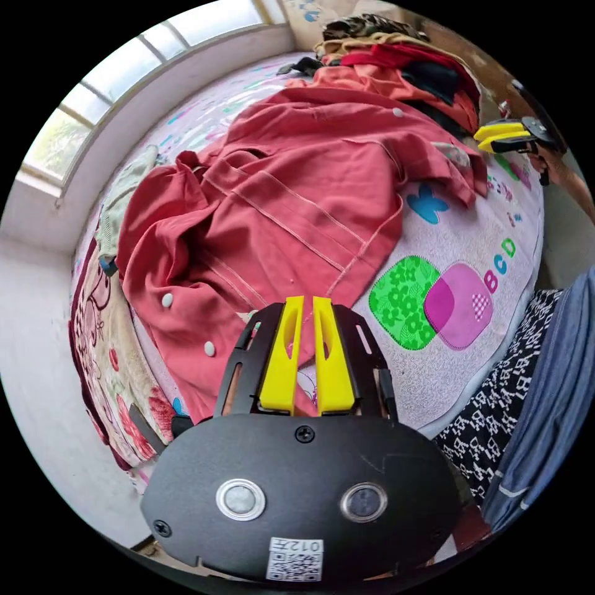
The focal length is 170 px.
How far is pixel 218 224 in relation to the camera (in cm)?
27.0

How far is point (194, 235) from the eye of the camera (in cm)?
28.0

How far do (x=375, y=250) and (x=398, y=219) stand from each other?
0.067m

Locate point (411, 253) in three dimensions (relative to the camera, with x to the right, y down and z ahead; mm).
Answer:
(165, -71, 219)

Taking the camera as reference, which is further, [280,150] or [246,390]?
[280,150]

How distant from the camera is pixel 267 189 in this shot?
0.839ft

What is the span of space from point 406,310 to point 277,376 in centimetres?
21.1

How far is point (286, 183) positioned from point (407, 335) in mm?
303

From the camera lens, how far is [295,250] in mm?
247

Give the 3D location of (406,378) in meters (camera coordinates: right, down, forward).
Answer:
(0.147, 0.104, 0.199)

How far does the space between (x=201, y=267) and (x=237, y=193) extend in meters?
0.147

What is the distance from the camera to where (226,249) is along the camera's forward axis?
273 mm

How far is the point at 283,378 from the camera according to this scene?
7.1 cm

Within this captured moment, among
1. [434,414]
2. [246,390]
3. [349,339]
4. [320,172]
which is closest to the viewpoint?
[246,390]

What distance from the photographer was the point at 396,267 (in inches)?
8.70

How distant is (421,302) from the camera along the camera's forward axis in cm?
20.9

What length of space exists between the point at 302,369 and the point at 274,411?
18.3 cm

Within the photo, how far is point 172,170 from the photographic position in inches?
11.10

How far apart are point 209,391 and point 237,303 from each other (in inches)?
5.74

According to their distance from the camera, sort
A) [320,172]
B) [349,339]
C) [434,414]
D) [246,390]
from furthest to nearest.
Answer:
[320,172] → [434,414] → [349,339] → [246,390]

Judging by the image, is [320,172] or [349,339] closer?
[349,339]

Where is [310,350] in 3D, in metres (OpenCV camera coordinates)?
(0.016, 0.065, 0.229)

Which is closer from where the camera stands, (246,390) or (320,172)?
(246,390)
